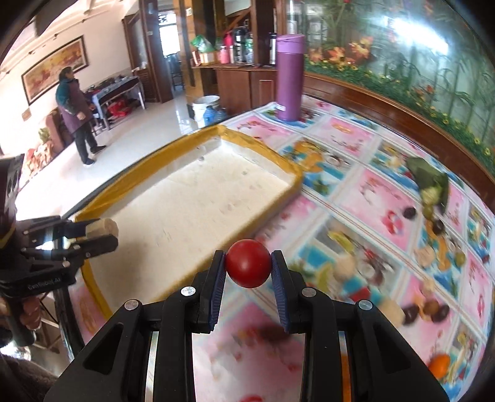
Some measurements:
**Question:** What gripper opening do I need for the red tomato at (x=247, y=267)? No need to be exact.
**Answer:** About 3 centimeters.

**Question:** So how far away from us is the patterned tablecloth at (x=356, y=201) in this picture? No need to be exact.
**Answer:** About 25 centimeters.

